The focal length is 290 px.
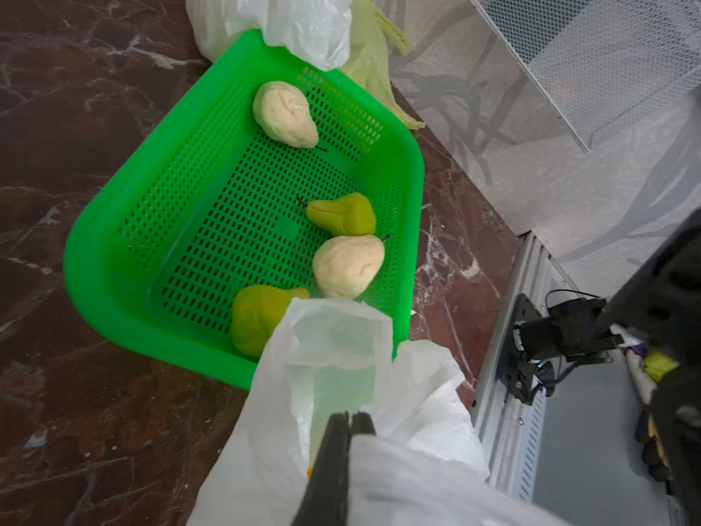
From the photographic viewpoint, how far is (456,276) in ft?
1.715

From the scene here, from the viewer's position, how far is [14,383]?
213 mm

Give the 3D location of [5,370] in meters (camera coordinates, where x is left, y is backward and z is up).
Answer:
(0.249, -0.214, -0.073)

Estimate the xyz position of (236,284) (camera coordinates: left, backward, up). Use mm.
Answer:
(122, -315, -22)

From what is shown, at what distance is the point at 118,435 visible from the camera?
0.231 metres

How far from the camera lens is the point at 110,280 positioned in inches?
7.68

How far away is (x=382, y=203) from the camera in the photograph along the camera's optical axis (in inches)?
17.20

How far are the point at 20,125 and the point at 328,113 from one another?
1.066 ft

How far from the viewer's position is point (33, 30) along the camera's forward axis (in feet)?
1.010

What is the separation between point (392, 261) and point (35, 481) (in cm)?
33.2

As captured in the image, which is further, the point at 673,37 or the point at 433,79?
the point at 433,79

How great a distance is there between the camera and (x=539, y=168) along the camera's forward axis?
663 mm

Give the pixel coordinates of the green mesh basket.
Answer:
(114,237)

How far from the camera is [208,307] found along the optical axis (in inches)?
11.57

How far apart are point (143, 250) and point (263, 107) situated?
0.707 feet

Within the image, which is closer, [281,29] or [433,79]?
[281,29]

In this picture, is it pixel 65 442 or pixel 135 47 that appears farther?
pixel 135 47

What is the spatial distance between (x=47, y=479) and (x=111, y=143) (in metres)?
0.279
